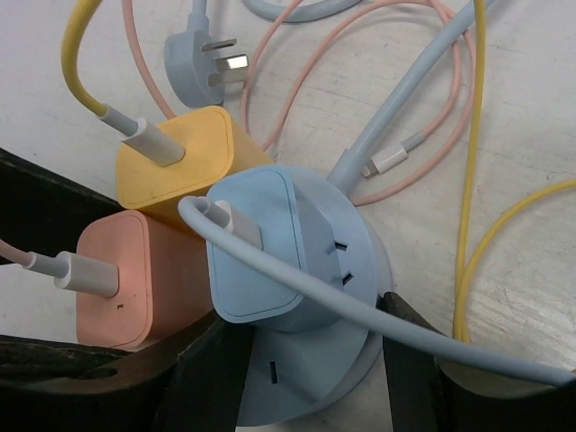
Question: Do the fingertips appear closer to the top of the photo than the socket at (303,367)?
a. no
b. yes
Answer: b

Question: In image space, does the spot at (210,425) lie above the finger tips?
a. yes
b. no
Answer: b

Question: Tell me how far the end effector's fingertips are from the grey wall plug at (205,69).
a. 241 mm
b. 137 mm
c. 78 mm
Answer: b

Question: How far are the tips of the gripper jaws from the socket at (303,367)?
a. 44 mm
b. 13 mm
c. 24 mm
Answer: c

